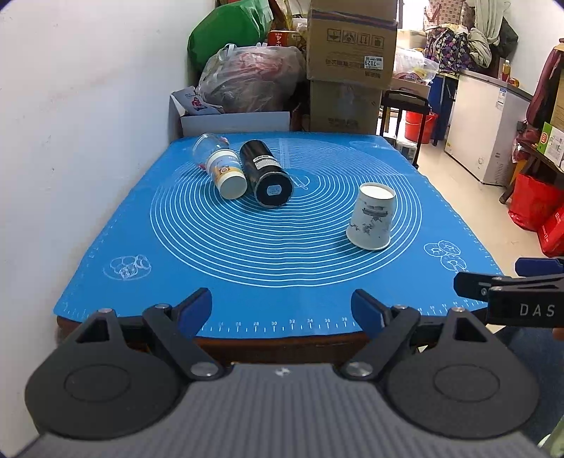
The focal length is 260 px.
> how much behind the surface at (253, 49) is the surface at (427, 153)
about 131.4 cm
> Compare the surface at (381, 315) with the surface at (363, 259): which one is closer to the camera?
the surface at (381, 315)
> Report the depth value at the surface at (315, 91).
about 78.9 cm
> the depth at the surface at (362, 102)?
about 79.6 cm
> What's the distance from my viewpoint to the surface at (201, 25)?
about 74.6 cm
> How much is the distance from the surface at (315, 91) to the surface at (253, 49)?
about 27.1 cm
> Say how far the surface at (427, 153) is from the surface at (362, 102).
about 166.6 cm
